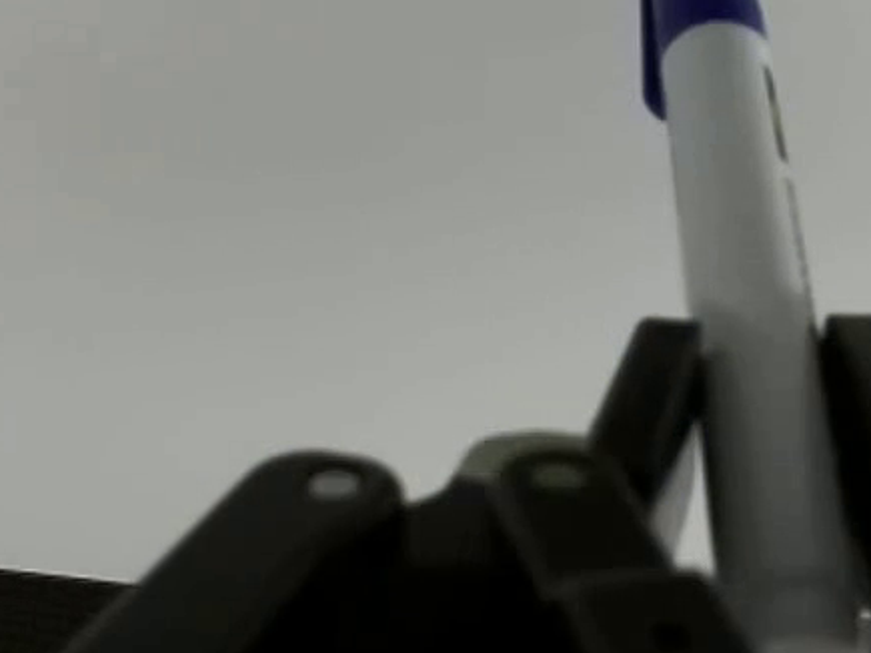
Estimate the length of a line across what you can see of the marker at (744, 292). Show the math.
Real span: about 1.4 cm
Opposite edges: (688, 302), (808, 282)
Span in the image = sqrt((808 - 688)^2 + (302 - 282)^2) = 122 px
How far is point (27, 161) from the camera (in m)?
0.448
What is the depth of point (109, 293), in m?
0.483
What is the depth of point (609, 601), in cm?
10.2
